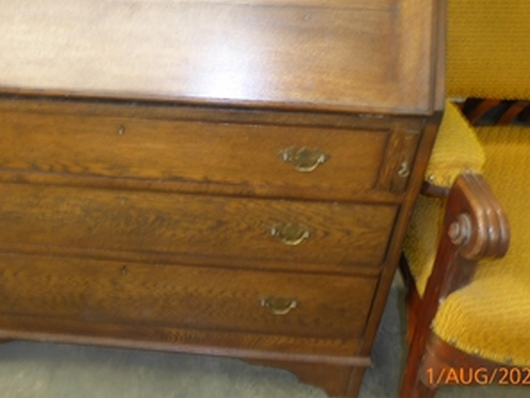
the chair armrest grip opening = 90 mm
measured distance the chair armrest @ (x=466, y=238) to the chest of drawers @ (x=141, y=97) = 460 mm
